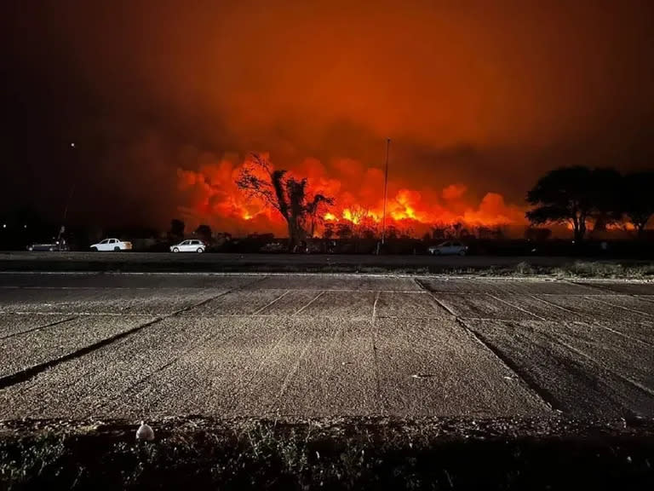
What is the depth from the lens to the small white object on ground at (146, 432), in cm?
523.8
